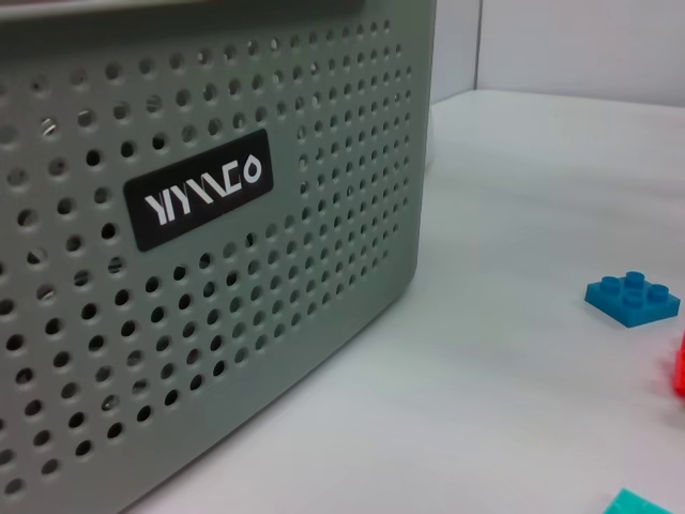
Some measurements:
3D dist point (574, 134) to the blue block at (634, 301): 14.7 in.
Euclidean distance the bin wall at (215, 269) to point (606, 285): 8.5 in.
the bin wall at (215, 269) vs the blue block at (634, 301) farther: The blue block.
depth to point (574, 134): 25.6 in.
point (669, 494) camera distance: 8.8 in.
